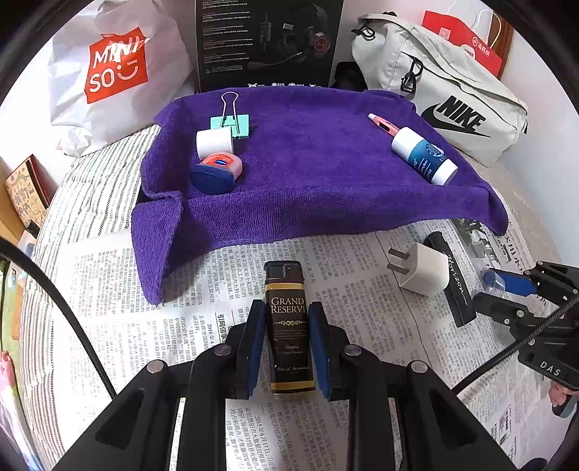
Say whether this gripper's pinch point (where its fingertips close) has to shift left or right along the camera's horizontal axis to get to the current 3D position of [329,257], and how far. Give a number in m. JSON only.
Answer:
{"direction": "right", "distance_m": 0.030}

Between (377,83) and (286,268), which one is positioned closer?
(286,268)

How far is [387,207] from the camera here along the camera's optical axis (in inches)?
5.70

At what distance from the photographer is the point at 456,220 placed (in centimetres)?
18.0

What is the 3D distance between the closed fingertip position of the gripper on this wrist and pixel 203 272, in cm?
5.7

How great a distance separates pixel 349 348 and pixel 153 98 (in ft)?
1.088

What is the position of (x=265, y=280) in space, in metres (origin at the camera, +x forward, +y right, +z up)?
(0.127, -0.012, -0.017)

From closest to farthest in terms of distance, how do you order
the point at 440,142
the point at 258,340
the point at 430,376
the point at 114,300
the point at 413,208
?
the point at 430,376 < the point at 258,340 < the point at 114,300 < the point at 413,208 < the point at 440,142

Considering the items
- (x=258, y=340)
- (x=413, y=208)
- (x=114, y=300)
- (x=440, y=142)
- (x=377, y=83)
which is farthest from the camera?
(x=377, y=83)

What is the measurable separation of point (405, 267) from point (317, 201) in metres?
0.073

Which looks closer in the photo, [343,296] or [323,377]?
[323,377]

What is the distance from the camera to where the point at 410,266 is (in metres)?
0.130

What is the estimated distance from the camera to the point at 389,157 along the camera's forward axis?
8.42 inches

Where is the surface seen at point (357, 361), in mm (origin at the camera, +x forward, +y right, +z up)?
(70, 26, -40)

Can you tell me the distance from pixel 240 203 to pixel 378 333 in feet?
0.373

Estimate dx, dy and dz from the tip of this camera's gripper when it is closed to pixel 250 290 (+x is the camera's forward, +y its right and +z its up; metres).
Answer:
(0.002, -0.021, 0.011)

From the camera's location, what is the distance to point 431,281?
0.119 metres

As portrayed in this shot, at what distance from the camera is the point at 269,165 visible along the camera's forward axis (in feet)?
0.610

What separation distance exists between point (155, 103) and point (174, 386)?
31.7 cm

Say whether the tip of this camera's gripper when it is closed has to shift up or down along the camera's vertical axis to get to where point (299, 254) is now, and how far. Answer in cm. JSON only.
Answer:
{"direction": "up", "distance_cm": 3.2}

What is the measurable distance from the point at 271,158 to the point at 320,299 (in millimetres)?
133

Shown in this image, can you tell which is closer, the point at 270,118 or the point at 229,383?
the point at 229,383

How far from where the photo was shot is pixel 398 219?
0.159 m

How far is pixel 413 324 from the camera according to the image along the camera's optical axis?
125 millimetres

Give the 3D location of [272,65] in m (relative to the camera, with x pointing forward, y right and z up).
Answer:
(0.247, -0.020, 0.279)

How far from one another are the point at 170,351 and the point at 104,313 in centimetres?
6.0

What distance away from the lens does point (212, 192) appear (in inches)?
6.31
